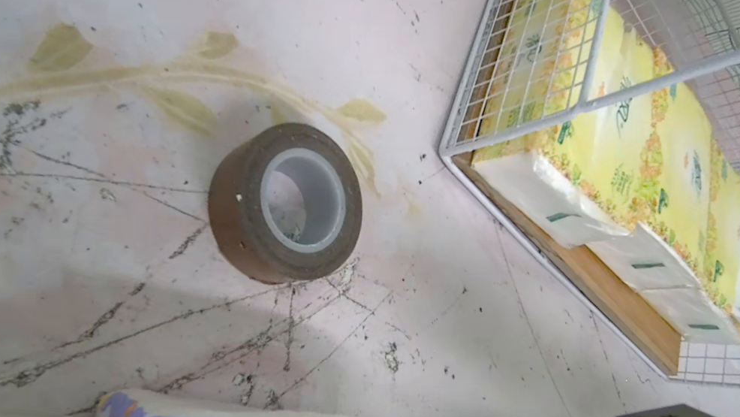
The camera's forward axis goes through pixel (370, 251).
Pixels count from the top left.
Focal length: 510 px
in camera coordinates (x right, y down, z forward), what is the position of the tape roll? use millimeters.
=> (-31, -18, 199)
